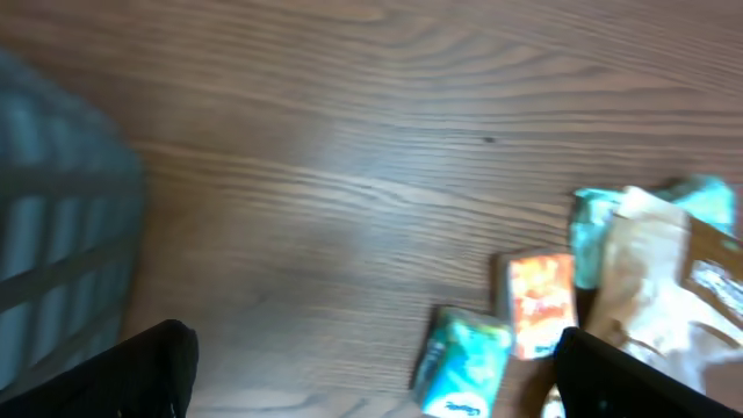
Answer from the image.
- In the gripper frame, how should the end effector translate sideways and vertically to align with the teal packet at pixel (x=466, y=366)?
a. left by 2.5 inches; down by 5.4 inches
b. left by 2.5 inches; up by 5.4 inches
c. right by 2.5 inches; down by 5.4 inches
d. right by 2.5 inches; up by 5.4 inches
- c
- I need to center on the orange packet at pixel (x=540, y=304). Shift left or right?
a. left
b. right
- b
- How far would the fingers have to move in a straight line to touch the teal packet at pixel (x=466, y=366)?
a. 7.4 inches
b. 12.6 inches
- a
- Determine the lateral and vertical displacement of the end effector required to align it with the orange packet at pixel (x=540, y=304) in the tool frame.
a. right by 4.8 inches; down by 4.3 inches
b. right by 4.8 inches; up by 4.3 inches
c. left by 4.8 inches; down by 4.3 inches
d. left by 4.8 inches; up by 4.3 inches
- a
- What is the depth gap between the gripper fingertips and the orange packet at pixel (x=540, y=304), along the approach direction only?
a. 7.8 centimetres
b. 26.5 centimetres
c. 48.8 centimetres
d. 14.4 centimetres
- d
